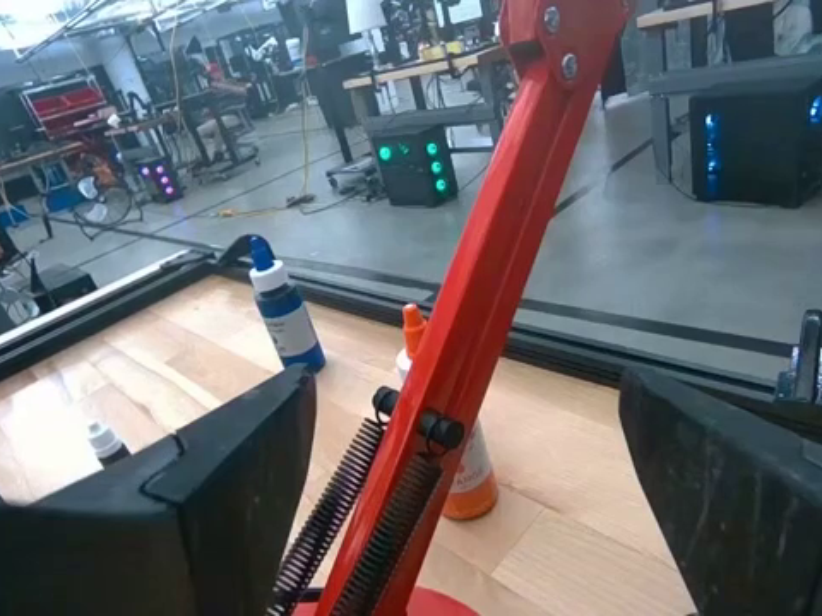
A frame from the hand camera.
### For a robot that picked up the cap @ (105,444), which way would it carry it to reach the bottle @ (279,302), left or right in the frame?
Right

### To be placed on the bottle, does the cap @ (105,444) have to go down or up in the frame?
Up

